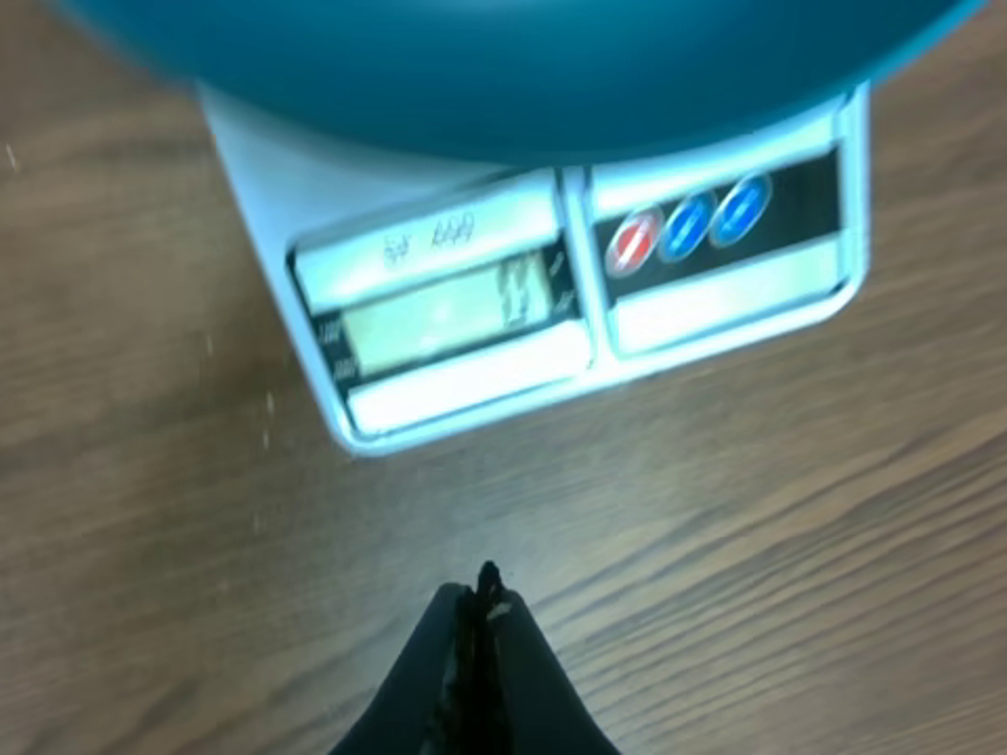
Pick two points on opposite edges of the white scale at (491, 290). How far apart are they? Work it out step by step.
Physical span ~ 15.9 cm
Edge pixels: (264, 273), (866, 270)
Span in the image = sqrt((866 - 264)**2 + (273 - 270)**2) = 602 px
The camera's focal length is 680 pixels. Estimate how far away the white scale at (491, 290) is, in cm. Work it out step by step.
Distance = focal length * physical span / span in the image = 680 * 15.9 / 602 = 18.0 cm
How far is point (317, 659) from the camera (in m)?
0.220
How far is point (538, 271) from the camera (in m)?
0.173
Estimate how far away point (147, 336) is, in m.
0.184
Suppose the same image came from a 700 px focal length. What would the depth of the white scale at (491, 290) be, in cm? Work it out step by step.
Distance = focal length * physical span / span in the image = 700 * 15.9 / 602 = 18.5 cm
